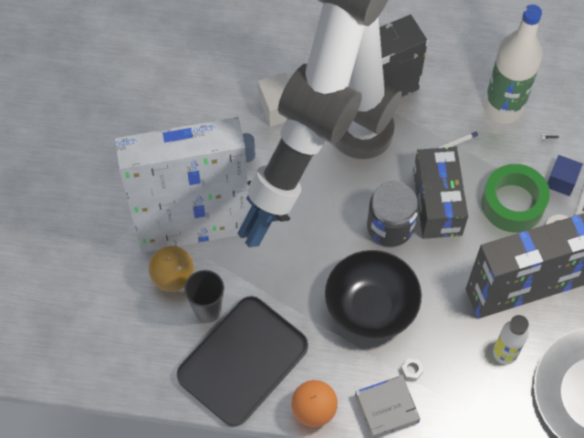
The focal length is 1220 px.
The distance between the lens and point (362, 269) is 2.11 meters.
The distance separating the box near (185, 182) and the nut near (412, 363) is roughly 0.49 meters.
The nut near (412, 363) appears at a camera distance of 2.05 meters.
